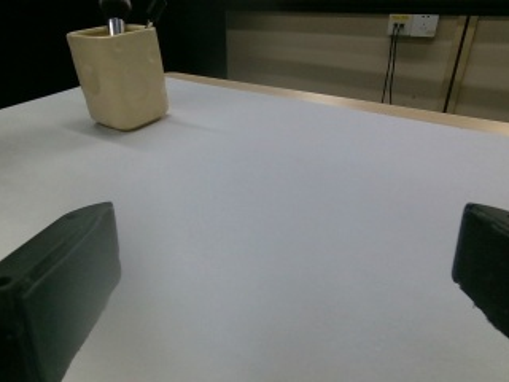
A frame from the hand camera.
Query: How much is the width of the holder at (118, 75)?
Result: 9.5 cm
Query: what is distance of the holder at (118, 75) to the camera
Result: 38.0 cm
